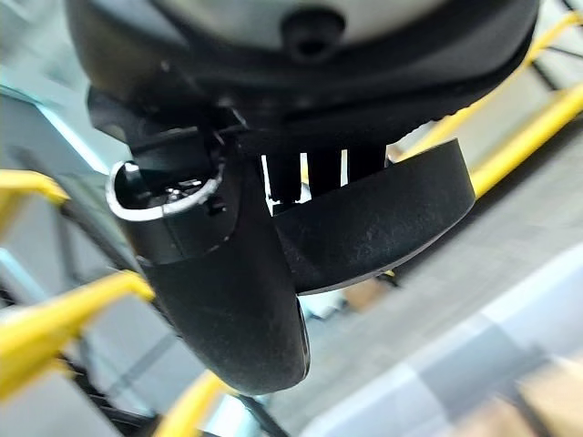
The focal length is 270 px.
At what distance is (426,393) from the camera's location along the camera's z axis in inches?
15.34

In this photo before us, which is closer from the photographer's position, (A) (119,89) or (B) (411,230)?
(A) (119,89)

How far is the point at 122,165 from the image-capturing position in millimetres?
63

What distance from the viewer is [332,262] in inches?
3.17

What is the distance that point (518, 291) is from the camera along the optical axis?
35.3 cm

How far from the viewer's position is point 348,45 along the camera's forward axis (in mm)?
45

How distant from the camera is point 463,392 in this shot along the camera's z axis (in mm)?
374

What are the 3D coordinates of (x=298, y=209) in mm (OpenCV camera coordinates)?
(2, -5, 81)

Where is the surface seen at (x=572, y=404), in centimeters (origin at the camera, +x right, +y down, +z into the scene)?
(29.6, 18.7, 28.0)

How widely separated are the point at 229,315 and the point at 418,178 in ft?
0.22

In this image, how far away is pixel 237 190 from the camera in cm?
6.2

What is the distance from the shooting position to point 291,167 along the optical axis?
107 mm

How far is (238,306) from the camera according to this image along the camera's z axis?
2.59 inches

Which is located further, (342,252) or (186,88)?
(342,252)

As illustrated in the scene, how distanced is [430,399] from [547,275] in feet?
0.74

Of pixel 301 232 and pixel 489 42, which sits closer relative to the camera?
pixel 489 42

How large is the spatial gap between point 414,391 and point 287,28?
476 millimetres

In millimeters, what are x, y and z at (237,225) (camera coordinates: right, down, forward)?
(-13, -1, 62)

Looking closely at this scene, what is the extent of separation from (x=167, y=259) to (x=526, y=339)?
0.46 m

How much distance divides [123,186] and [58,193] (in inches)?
38.53
